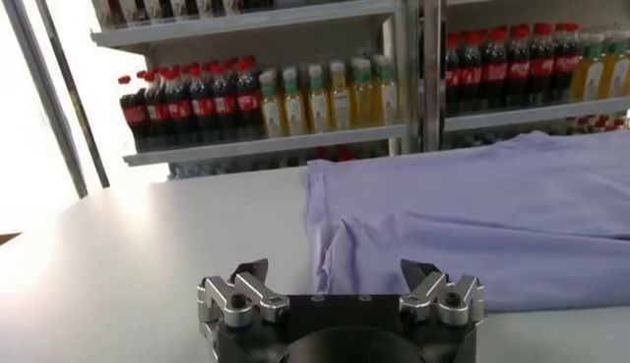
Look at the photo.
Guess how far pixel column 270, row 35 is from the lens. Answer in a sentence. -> Pixel column 270, row 35 is at a depth of 1.217 m.
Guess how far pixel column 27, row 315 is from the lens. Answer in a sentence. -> Pixel column 27, row 315 is at a depth of 0.251 m.
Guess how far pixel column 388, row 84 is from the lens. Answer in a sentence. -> Pixel column 388, row 84 is at a depth of 0.973 m.
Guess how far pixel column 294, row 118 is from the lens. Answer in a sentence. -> Pixel column 294, row 118 is at a depth of 1.001 m.
